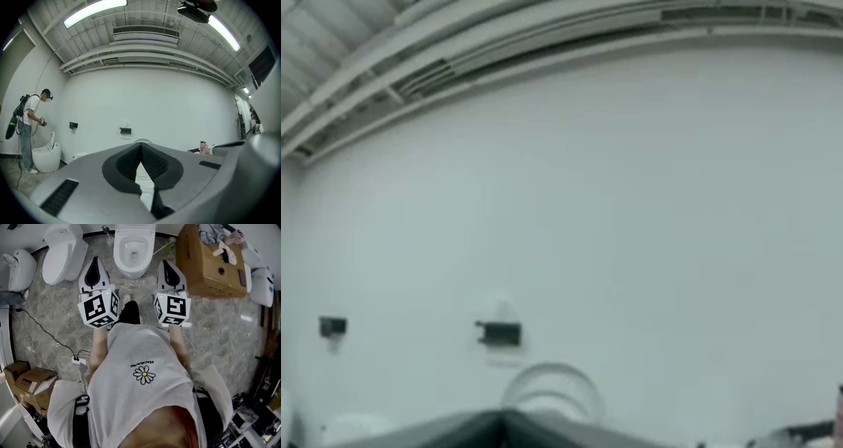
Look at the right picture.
Operator: Where along the depth axis is the spot at pixel (566, 201), counting from the camera, in centimeters? Return JSON.
Robot: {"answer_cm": 121.7}
Operator: Depth reading at the toilet seat at (553, 383), in centimeters? Return JSON.
Robot: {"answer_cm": 77.7}
Operator: From the camera, how far is the spot at pixel (519, 115), in centimeters? Return JSON.
Robot: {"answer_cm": 148.2}
Operator: Which is closer: the spot at pixel (594, 57), the spot at pixel (314, 184)? Return JSON.
Robot: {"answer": "spot at pixel (594, 57)"}
Operator: how far is the spot at pixel (716, 143) from the toilet seat at (553, 383) in real life
I need it in centimeters. Return JSON.
Robot: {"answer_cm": 117.1}
Operator: If I'm looking through this camera, how far away is the spot at pixel (630, 215), in centimeters? Return JSON.
Robot: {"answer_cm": 112.9}
